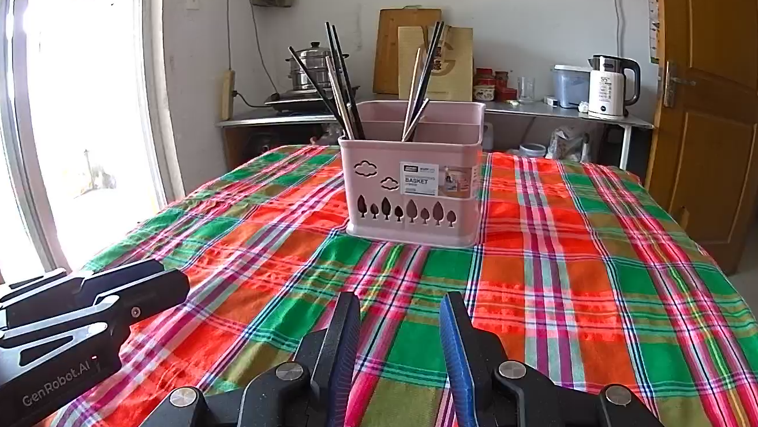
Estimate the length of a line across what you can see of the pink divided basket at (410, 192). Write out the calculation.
Physical size ≈ 14.1 cm
Edges: (343, 169), (479, 175)
Size in the image = √((479 - 343)² + (175 - 169)²) = 136 px
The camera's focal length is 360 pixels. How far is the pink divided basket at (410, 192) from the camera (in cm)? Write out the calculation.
Depth = focal length × physical size / size in the image = 360 × 14.1 / 136 = 37.3 cm
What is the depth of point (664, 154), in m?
1.10
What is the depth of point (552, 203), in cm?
46.3
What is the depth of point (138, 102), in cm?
114.9
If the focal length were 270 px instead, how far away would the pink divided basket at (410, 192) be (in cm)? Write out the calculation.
Depth = focal length × physical size / size in the image = 270 × 14.1 / 136 = 28.0 cm
